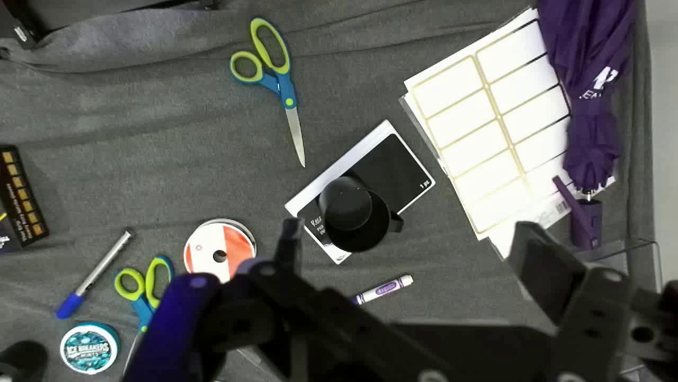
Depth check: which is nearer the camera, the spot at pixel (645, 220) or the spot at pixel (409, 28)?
The spot at pixel (409, 28).
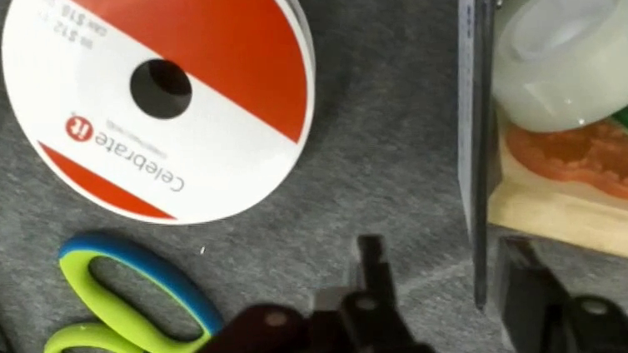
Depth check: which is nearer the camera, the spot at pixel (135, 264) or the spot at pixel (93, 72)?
The spot at pixel (93, 72).
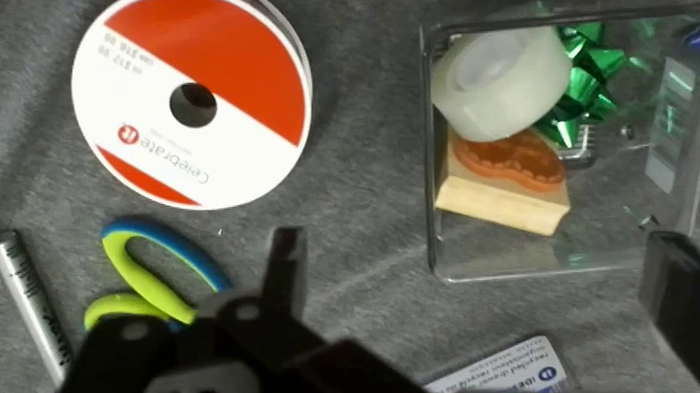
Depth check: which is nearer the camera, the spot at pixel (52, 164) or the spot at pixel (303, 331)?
The spot at pixel (303, 331).
